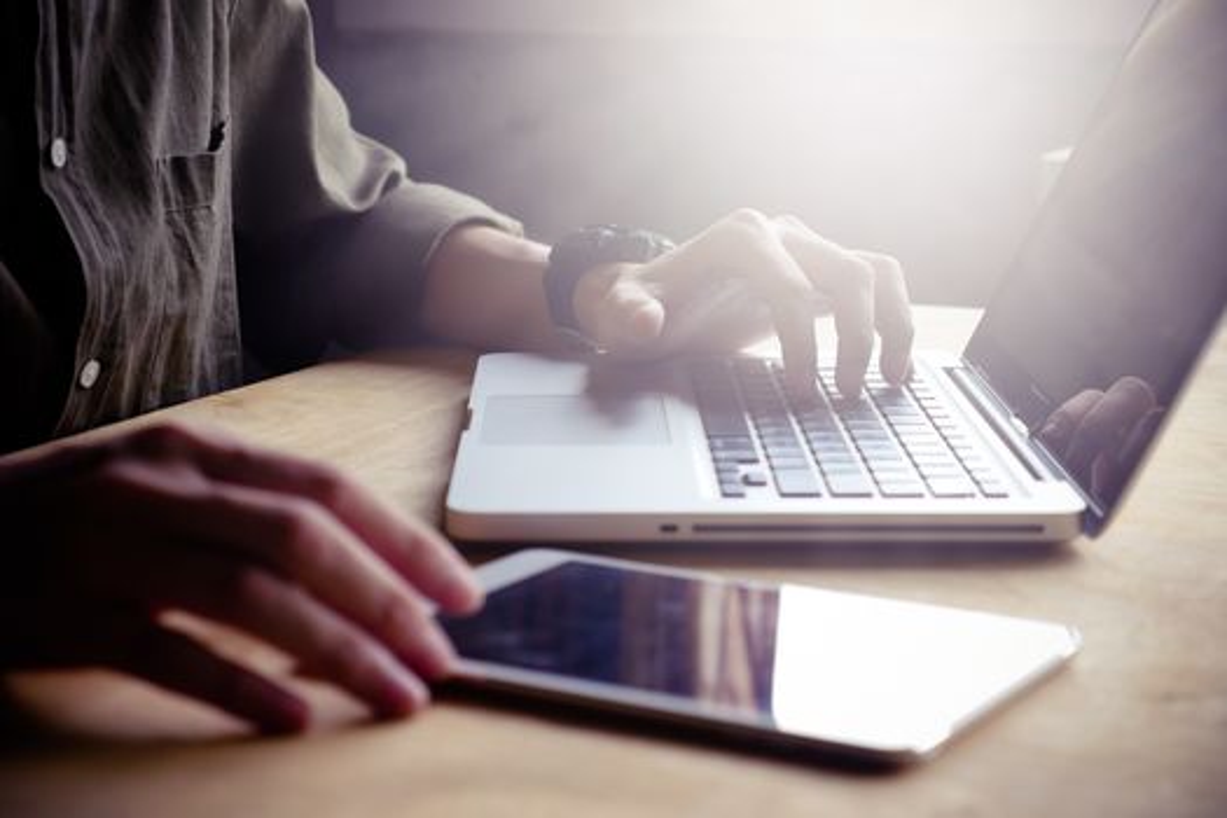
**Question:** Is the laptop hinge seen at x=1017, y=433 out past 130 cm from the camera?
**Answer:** no

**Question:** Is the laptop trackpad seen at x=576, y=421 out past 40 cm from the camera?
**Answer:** yes

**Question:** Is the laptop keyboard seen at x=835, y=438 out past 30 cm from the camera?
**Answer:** yes

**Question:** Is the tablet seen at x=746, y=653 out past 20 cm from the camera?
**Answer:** yes

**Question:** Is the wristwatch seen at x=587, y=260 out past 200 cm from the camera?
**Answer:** no

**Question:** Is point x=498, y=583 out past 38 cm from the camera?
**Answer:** yes

